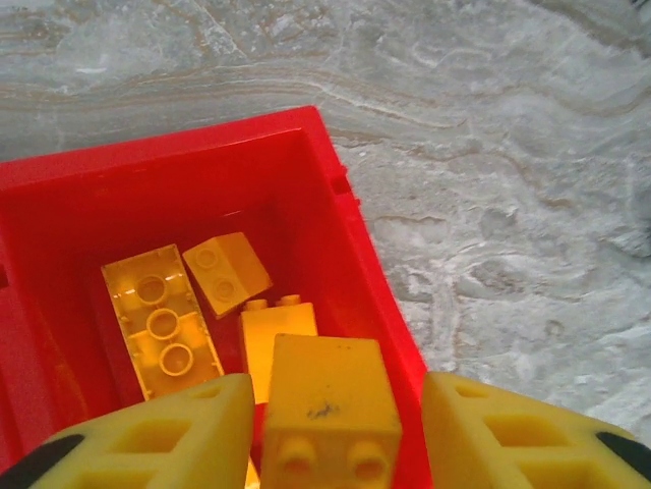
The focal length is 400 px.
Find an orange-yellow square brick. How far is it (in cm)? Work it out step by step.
Position in the image: (229, 272)
Endpoints: (210, 239), (245, 300)
Span in pixels = √((245 − 210)² + (300 − 239)²) = 70 px
Real span ≈ 3.1 cm
Distance from the camera = focal length × real span ÷ span in pixels = 400 × 3.1 ÷ 70 = 17.7 cm
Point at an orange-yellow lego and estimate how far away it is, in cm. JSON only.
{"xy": [170, 346], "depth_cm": 16.5}
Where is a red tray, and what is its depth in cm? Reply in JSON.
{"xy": [265, 177], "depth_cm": 17.8}
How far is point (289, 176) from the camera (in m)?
0.177
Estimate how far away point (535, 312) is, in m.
0.259
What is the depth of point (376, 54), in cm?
27.4
